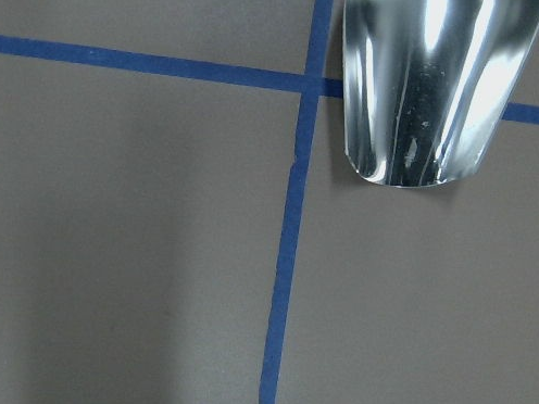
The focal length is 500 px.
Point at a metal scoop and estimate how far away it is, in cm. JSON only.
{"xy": [460, 33], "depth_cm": 24.6}
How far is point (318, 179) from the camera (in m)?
0.284
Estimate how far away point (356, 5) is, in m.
0.256
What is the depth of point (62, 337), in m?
0.290
